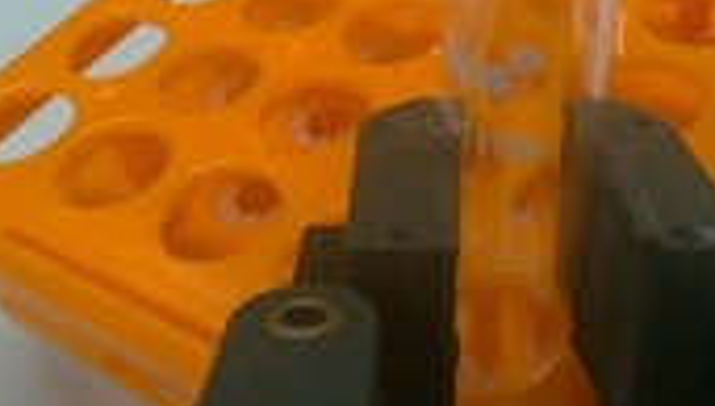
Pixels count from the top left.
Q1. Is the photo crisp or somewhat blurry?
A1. Somewhat blurry

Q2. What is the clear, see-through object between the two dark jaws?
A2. It is a transparent test tube.

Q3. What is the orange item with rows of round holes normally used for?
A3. Holding test tubes

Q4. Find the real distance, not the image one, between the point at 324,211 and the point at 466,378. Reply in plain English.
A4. distance from the point at 324,211 to the point at 466,378 is roughly 42 millimetres

